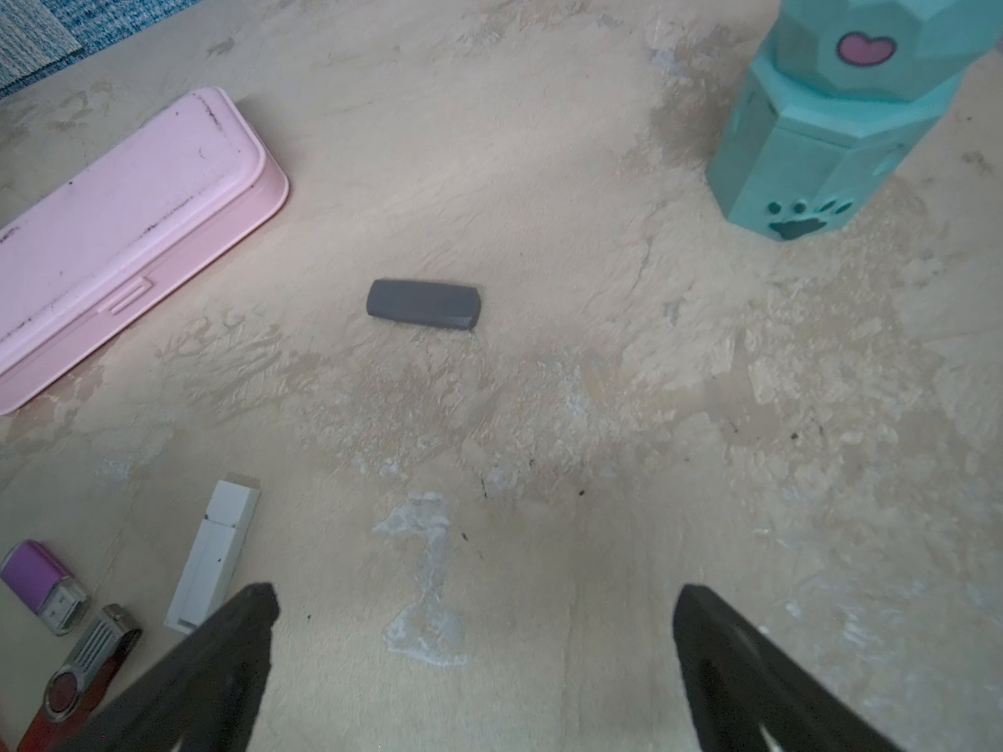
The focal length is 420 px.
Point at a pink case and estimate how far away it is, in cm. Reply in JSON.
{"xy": [49, 288], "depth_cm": 21.9}
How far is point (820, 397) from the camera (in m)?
0.160
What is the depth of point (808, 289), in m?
0.174
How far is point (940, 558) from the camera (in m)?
0.138
